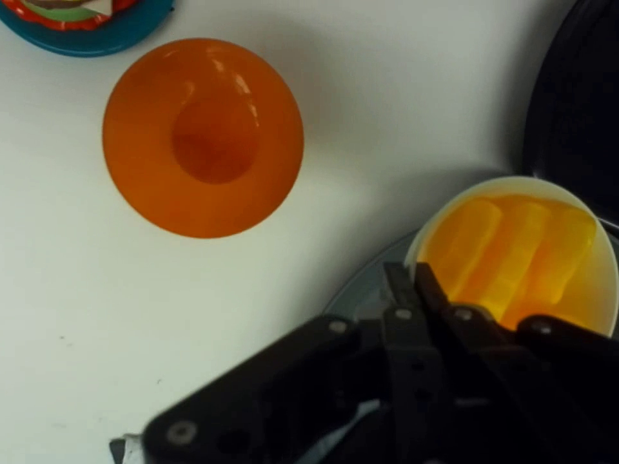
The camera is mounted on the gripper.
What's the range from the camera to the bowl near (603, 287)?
0.175 meters.
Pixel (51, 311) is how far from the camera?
0.269 meters.
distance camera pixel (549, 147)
0.258 meters.
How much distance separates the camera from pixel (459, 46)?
0.270 meters.
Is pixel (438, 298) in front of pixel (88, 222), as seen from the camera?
Yes.
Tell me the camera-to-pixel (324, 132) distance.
0.270 meters.
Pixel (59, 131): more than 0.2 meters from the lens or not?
Yes.
